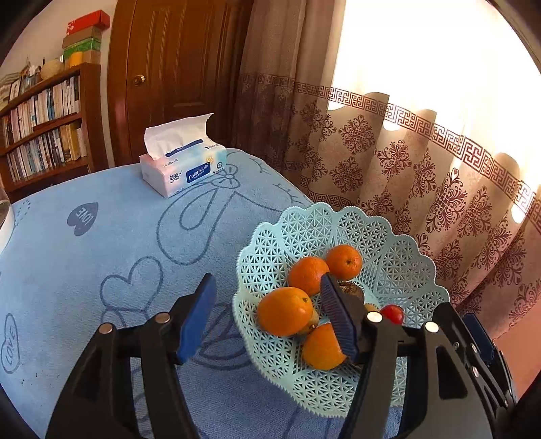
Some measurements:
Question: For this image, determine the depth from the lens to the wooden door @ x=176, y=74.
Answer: 0.879 meters

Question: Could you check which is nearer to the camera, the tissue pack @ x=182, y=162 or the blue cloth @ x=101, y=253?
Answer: the blue cloth

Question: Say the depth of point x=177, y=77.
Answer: 0.895 meters

